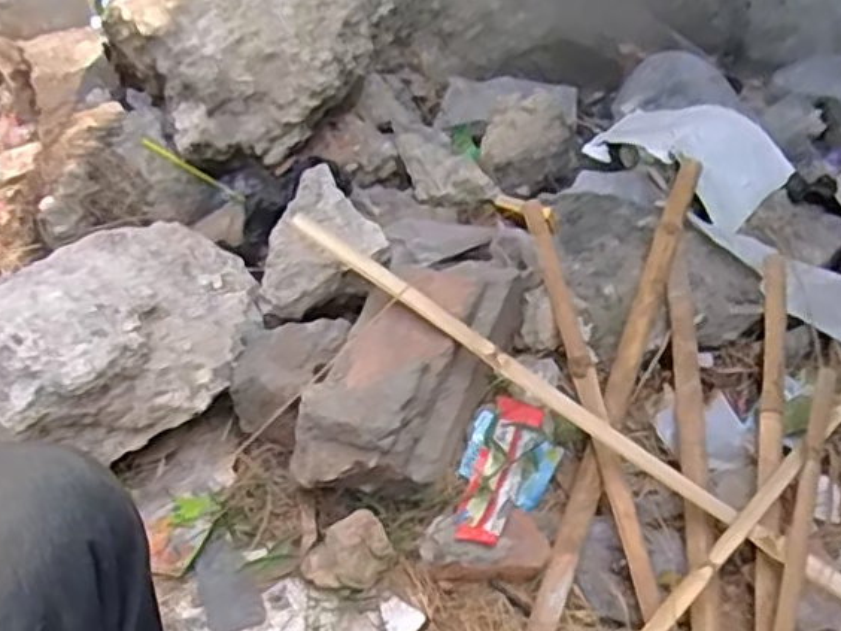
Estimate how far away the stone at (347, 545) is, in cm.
91.3
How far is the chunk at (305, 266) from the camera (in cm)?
107.2
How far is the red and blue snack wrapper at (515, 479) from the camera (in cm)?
97.5
